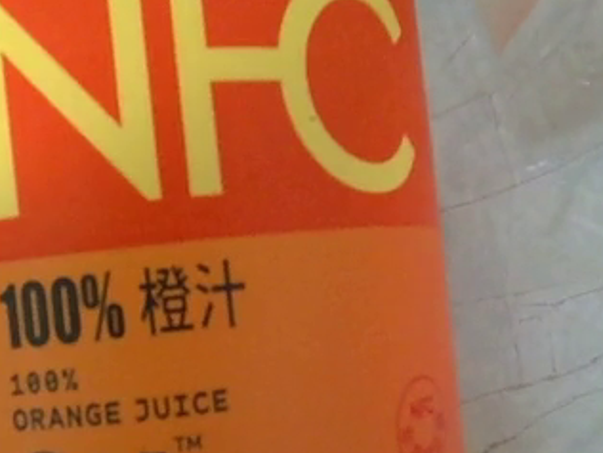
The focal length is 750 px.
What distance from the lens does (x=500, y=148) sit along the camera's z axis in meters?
0.11

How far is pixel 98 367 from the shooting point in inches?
2.19

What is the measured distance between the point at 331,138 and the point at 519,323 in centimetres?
5.9

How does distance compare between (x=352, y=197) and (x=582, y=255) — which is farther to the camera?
(x=582, y=255)

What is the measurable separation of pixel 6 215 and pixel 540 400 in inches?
3.27

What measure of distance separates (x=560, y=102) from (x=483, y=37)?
14 millimetres

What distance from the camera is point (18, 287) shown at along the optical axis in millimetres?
56

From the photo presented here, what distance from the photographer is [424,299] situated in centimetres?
7.1

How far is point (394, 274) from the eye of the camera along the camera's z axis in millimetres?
67

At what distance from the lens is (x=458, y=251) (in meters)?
0.11

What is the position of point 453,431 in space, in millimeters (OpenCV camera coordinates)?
(14, 20, 73)

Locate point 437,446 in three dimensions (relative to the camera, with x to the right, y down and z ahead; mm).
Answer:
(12, 20, 69)

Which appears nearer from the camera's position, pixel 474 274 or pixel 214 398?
pixel 214 398

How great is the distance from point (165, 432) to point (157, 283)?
1.2 cm

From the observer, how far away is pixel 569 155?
0.11 m

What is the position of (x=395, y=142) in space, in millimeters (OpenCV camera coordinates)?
(8, -7, 70)

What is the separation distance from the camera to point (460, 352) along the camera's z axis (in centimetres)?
11.2

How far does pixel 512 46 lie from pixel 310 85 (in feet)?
0.20

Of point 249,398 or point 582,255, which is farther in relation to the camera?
point 582,255

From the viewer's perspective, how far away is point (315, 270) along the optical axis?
62 mm
